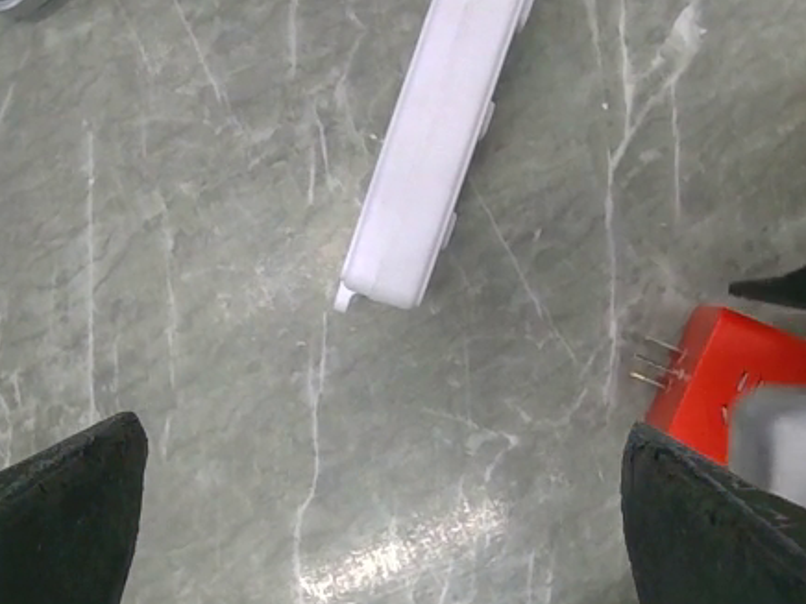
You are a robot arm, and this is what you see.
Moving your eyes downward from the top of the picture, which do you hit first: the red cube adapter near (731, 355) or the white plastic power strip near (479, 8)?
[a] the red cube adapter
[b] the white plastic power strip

b

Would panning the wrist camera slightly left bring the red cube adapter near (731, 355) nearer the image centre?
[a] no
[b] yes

a

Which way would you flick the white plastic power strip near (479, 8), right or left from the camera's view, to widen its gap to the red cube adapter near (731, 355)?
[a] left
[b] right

a

